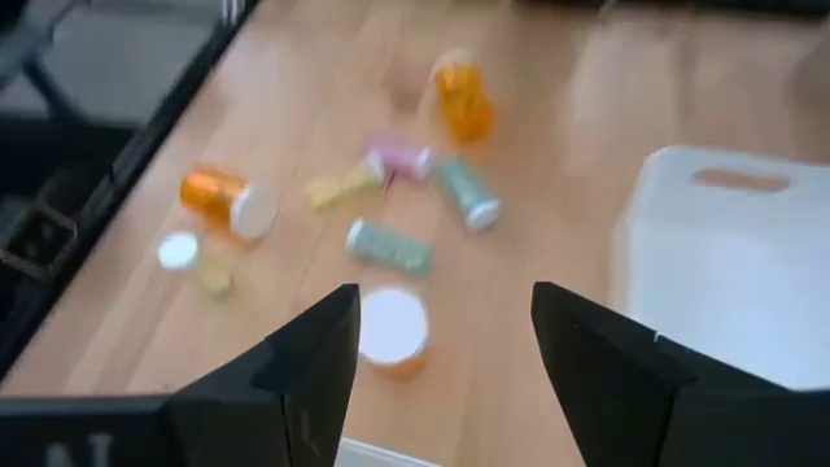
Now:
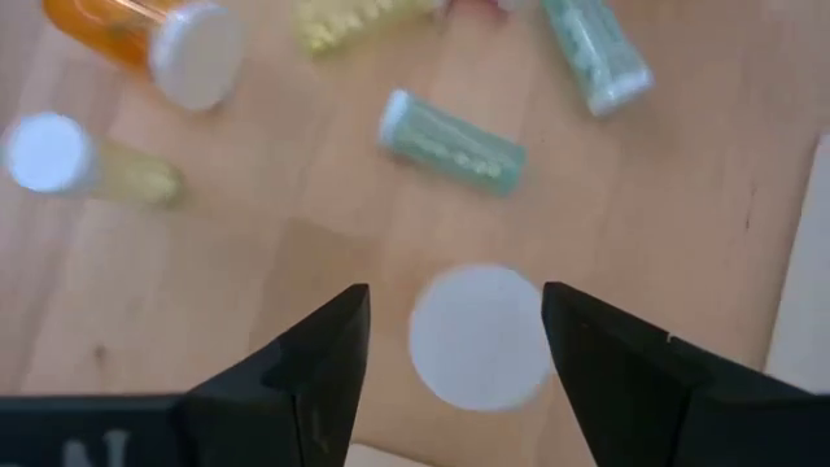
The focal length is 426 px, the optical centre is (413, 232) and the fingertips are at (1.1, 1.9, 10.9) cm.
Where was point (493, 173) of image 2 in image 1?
[415, 266]
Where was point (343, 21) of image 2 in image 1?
[330, 192]
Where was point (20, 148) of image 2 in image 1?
[164, 246]
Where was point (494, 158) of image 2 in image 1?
[415, 257]
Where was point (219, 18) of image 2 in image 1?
[265, 194]
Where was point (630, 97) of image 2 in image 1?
[491, 217]
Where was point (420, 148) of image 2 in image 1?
[372, 254]
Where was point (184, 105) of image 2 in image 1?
[243, 236]
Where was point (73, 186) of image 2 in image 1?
[186, 265]
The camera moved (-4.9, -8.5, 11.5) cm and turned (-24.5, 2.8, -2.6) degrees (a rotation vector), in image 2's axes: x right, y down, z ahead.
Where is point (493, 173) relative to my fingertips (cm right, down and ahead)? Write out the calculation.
In image 1: (415, 266)
Lens distortion: small
Without the rotation = (415, 266) rotated by (24.5, -2.8, 2.6) degrees = (396, 77)
Parallax in x = 396 - 493 = -97 px
Pixels from centre = 396 - 413 = -17 px
Depth = (focal length × move right - pixels from centre × move ahead) / parallax = (426 × (-4.9) - (-17) × 11.5) / (-97) = (-2087.4 - (-195.5)) / (-97) = -1891.9 / (-97) = 19.5 cm
Right of the camera = (x - centre x) × depth / focal length = (493 - 413) × 19.5 / 426 = 3.7 cm
Down from the camera = (y - centre y) × depth / focal length = (173 - 232) × 19.5 / 426 = -2.7 cm
Offset = (right, down, depth) - fingertips = (3.7, -2.7, 19.5) - (1.1, 1.9, 10.9) = (2.6, -4.6, 8.6) cm
Would the fingertips close on that exact spot? no
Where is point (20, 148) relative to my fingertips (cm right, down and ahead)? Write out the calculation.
In image 1: (164, 246)
Lens distortion: small
Without the rotation = (164, 246) rotated by (24.5, -2.8, 2.6) degrees = (115, 38)
Parallax in y = 38 - 148 = -110 px
Pixels from centre = 38 - 232 = -194 px
Depth = (focal length × move down - pixels from centre × move ahead) / parallax = (426 × (-8.5) - (-194) × 11.5) / (-110) = (-3621 - (-2231)) / (-110) = -1390 / (-110) = 12.6 cm
Right of the camera ≈ -11.8 cm
Down from the camera ≈ -2.5 cm
Offset = (right, down, depth) - fingertips = (-11.8, -2.5, 12.6) - (1.1, 1.9, 10.9) = (-12.9, -4.4, 1.7) cm
Would the fingertips close on that exact spot? no
